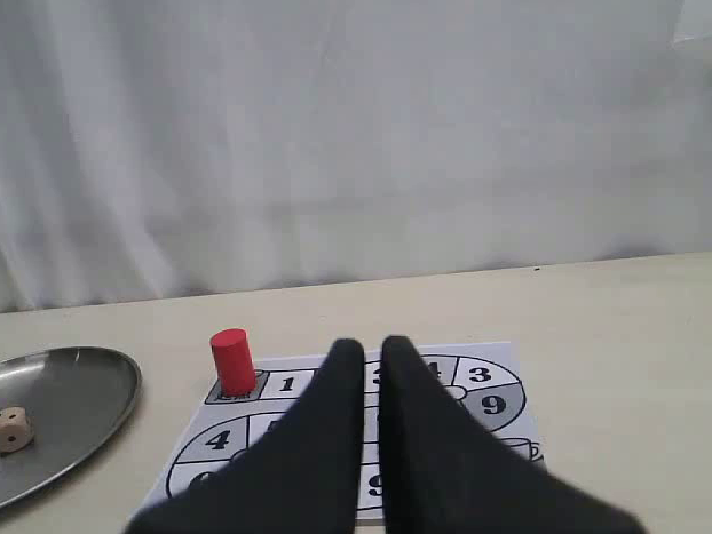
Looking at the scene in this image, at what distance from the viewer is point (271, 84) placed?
0.661 metres

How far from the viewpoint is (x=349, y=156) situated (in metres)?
0.688

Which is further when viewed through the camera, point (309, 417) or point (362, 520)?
point (362, 520)

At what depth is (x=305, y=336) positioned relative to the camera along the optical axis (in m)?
0.630

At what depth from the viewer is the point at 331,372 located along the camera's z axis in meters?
0.098

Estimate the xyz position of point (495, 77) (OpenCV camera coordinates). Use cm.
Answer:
(15.9, -21.7, 64.1)

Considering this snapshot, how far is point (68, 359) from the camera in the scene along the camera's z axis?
2.069 ft

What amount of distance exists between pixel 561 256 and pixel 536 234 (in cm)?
4.5

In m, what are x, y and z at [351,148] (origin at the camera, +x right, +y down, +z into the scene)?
(-0.005, -0.146, 0.684)

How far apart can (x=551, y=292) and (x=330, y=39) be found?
0.384m

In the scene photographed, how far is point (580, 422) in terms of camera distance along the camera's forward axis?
449 millimetres

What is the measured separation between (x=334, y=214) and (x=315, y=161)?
7.2cm

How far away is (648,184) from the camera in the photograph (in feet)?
2.229

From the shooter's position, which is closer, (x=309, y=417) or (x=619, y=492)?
(x=309, y=417)

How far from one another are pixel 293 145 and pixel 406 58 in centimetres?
16.9

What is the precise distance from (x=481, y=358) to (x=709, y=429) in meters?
0.186

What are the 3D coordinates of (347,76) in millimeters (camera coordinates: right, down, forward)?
(-10, -223, 651)

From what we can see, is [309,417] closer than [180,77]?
Yes

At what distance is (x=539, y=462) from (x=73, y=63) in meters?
0.655

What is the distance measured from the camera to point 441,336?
59.1 cm

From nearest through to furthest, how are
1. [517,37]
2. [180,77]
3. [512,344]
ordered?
[512,344] → [517,37] → [180,77]

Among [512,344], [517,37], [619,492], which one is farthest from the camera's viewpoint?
[517,37]

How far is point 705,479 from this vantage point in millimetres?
384
